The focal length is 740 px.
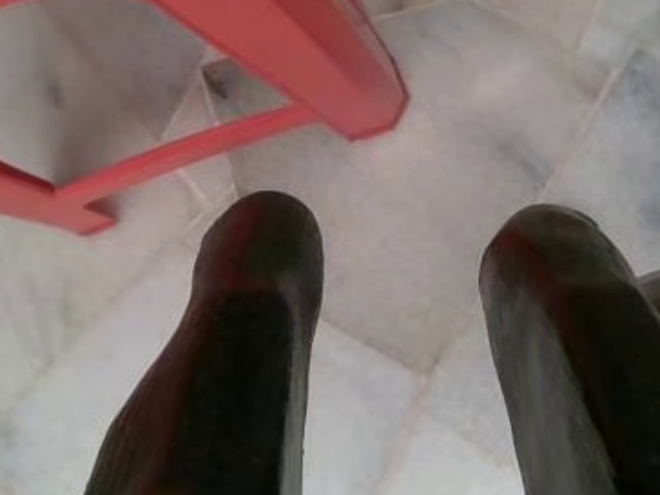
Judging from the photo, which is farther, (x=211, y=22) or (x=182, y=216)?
(x=182, y=216)

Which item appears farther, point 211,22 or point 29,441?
point 29,441

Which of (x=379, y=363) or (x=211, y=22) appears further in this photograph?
(x=379, y=363)

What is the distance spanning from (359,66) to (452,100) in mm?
162

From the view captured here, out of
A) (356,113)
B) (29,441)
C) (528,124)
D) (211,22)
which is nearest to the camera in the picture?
(211,22)

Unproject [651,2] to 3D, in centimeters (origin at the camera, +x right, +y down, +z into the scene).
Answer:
(27.5, -21.0, 60.9)

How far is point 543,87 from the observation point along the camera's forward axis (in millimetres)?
627

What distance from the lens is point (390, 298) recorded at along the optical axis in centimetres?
65.3

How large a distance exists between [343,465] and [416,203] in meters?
0.241

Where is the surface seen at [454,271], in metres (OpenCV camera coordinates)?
(0.109, 0.020, 0.644)

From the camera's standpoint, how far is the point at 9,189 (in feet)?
1.687

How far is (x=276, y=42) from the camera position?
1.260 feet

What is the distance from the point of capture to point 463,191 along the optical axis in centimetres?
64.1

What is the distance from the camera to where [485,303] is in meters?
0.107

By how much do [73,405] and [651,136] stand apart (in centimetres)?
58.1

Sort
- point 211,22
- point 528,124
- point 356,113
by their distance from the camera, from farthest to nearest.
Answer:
point 528,124, point 356,113, point 211,22

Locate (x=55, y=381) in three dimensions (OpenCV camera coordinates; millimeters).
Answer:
(-263, 128, 713)

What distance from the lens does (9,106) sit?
0.712 metres

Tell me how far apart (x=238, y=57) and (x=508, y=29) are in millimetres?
334

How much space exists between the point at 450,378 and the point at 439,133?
215 mm

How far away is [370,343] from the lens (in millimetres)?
657

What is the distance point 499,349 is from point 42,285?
2.237 feet

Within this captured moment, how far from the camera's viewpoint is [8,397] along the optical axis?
2.370 ft
